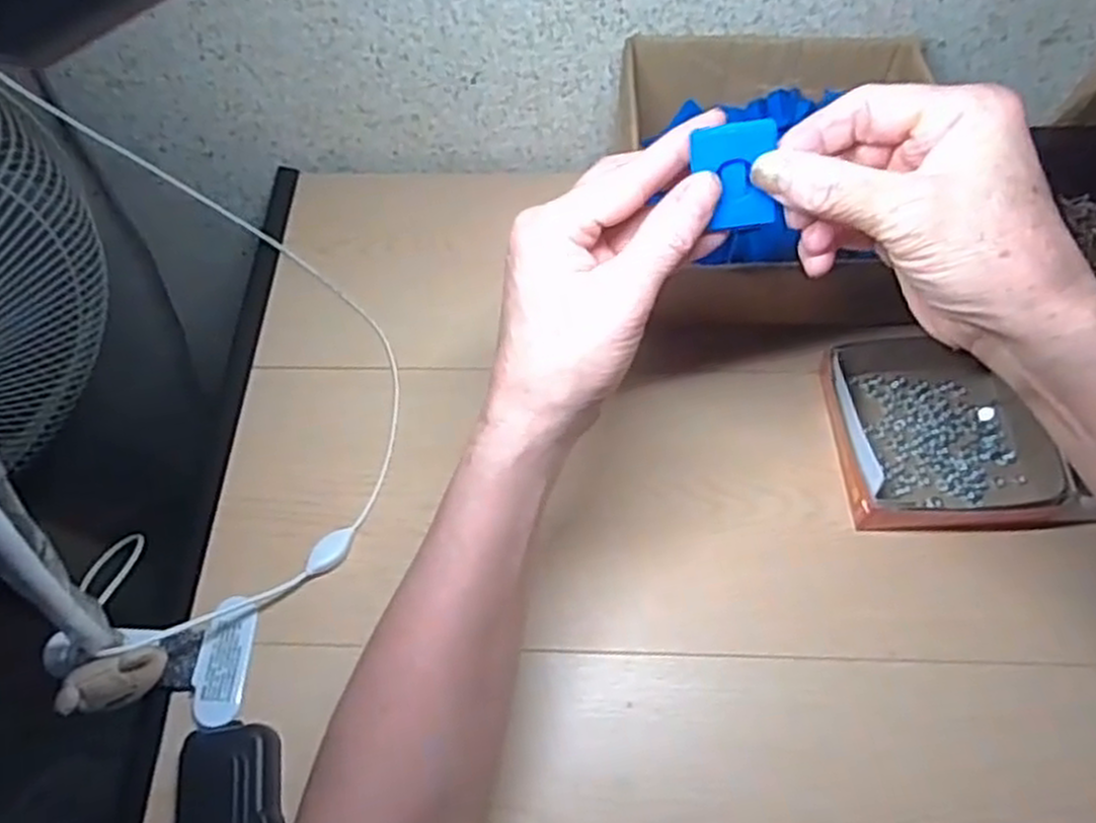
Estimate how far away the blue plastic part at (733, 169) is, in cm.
33.6
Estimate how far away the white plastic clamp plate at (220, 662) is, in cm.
46.6
